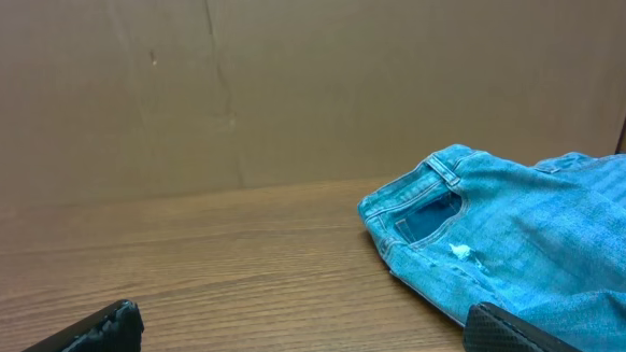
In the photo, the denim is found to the right of the gripper.
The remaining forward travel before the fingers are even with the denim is 8.4 in.
